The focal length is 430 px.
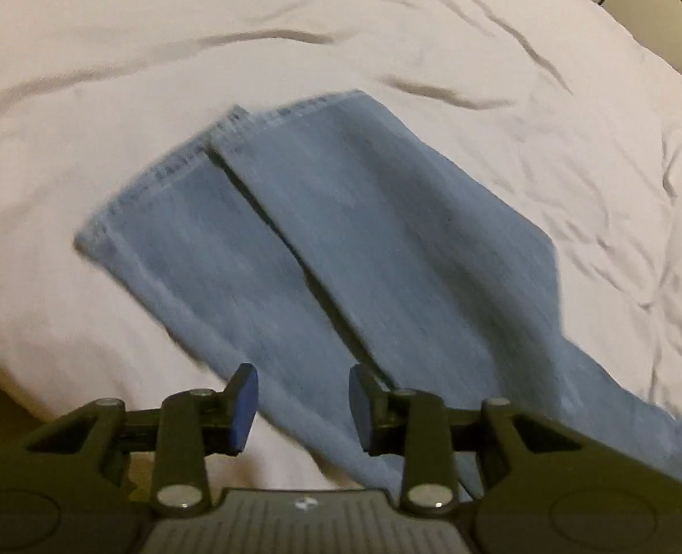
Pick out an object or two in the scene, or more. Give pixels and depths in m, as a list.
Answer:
- wrinkled white sheet (27, 94): 0.284 m

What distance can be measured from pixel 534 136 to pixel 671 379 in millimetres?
370

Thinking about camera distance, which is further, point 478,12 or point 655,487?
point 478,12

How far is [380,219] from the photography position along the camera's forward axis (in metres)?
0.33

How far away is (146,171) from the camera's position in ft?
0.93

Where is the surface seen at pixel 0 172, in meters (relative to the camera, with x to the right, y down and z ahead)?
(-0.262, -0.084, 0.254)

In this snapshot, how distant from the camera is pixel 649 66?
2.802 feet

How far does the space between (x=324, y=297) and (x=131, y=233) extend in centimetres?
13.7

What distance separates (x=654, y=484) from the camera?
0.06 meters

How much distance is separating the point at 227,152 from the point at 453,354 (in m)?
0.22

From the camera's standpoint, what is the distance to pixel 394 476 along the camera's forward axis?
0.832 ft

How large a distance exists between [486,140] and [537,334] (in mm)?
259

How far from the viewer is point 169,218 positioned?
0.28 metres

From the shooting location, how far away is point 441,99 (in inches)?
18.76

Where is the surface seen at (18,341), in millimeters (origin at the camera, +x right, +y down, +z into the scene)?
(-207, 41, 222)

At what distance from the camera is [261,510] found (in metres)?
0.06

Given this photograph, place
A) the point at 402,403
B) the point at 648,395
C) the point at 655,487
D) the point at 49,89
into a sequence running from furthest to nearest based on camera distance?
the point at 648,395 > the point at 49,89 > the point at 402,403 > the point at 655,487

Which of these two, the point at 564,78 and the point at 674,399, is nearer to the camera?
the point at 674,399
